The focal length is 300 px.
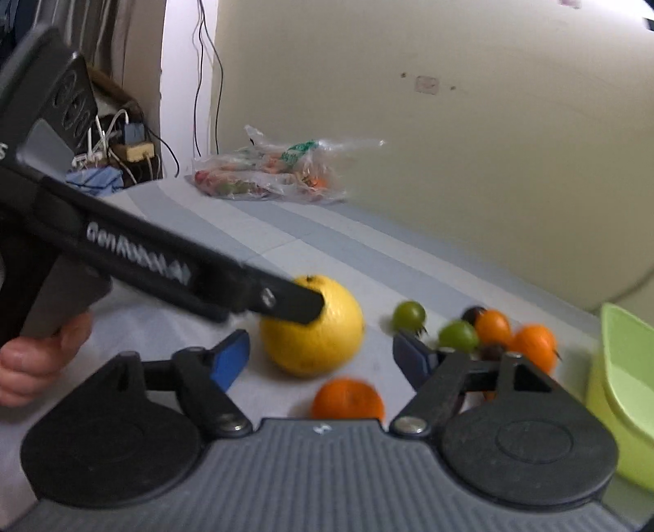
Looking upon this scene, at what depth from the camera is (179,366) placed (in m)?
0.079

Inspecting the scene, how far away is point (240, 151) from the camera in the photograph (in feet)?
1.798

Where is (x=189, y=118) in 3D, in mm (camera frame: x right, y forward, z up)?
(-336, 664, 371)

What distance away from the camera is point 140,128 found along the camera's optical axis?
61.7 centimetres

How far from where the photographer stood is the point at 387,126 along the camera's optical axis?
417 millimetres

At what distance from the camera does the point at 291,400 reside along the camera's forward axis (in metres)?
0.166

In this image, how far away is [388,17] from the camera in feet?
1.109

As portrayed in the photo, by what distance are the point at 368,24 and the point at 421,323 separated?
442 millimetres

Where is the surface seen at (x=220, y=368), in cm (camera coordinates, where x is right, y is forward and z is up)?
(-3.4, 9.4, -3.5)

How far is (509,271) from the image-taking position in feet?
1.175

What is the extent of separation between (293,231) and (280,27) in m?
0.439

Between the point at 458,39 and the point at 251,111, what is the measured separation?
456 millimetres

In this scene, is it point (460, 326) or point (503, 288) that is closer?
point (460, 326)

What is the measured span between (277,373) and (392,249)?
0.233 metres

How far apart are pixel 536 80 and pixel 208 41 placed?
2.379ft

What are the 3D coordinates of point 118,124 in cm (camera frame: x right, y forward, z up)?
(-53.5, 61.5, 36.9)

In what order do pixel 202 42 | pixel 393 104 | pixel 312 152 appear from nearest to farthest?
pixel 393 104
pixel 312 152
pixel 202 42

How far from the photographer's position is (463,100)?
0.328 metres

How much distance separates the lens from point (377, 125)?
1.402 ft

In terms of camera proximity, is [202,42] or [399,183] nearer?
[399,183]

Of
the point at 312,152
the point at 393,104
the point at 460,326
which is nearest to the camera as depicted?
the point at 460,326

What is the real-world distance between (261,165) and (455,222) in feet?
1.093

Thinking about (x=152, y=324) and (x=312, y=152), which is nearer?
(x=152, y=324)
